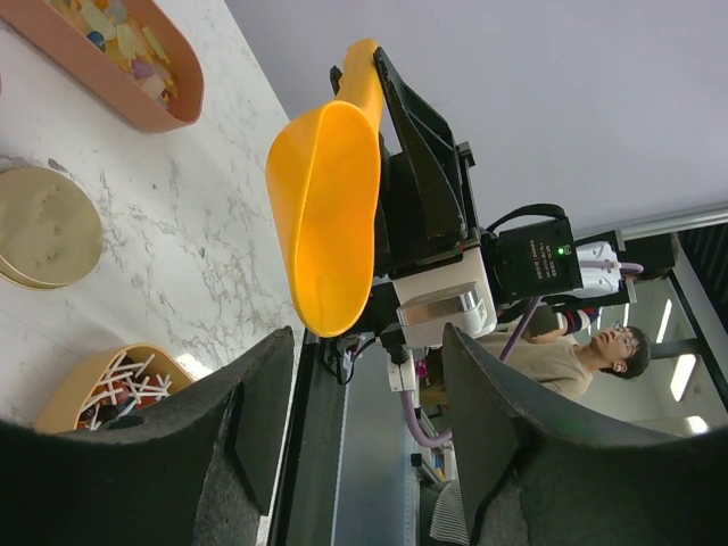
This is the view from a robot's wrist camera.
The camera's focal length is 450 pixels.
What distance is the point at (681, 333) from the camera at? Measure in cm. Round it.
approximately 328cm

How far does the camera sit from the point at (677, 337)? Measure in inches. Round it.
approximately 130in

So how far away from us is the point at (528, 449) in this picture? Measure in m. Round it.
approximately 0.06m

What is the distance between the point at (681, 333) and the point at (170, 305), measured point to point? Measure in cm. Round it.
approximately 383cm

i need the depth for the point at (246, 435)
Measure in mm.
approximately 89mm

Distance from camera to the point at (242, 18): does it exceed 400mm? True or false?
true

